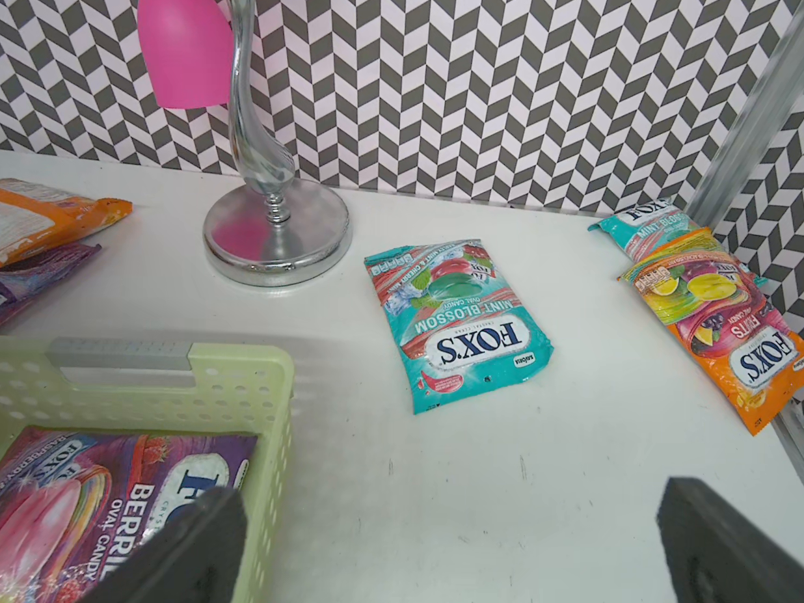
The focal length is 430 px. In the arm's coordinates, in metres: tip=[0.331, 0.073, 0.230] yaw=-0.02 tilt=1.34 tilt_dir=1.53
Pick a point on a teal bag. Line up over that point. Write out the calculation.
Teal bag: at (458, 326)
Spot straight below the gripper: below the picture
Error right in the picture ≈ 0.052 m
Error up in the picture ≈ 0.222 m
Picture right, in the arm's axes = (cos(yaw), sin(yaw)) = (cos(-0.02), sin(-0.02)) = (1.000, -0.020)
Picture up, in the arm's axes = (-sin(yaw), cos(yaw)) = (0.020, 1.000)
Move = error right · picture right + error up · picture up = 0.052 · (1.000, -0.020) + 0.222 · (0.020, 1.000) = (0.056, 0.221) m
Target = tip + move = (0.331, 0.073) + (0.056, 0.221) = (0.387, 0.294) m
Distance to move = √(0.056² + 0.221²) = 0.228 m
Lined up before the move (within 0.02 m)? 0.228 ≥ 0.02, so no
